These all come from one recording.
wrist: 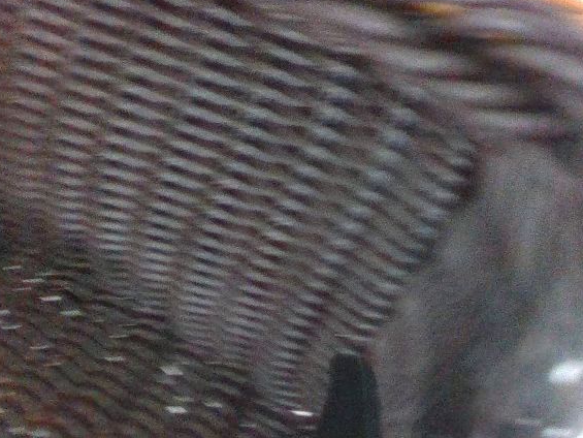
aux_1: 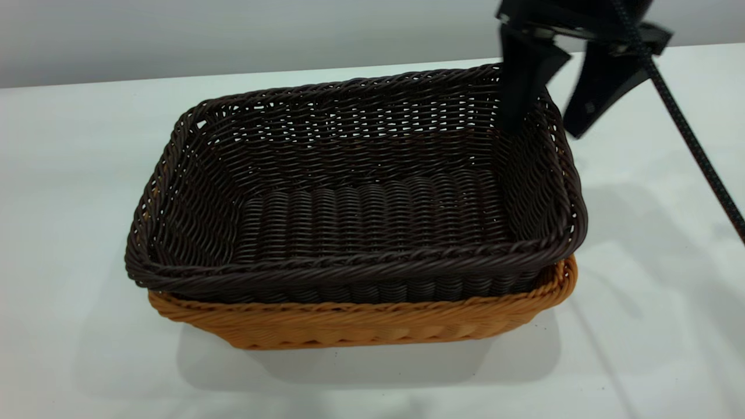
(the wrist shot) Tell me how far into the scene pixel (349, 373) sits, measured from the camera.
approximately 4.4 in
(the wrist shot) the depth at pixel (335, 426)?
approximately 3.7 in
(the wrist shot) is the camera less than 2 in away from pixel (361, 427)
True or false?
false
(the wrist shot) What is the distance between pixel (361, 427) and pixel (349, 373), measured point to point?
approximately 0.7 in
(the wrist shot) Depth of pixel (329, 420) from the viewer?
approximately 3.8 in
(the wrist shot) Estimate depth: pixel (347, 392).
approximately 4.1 in
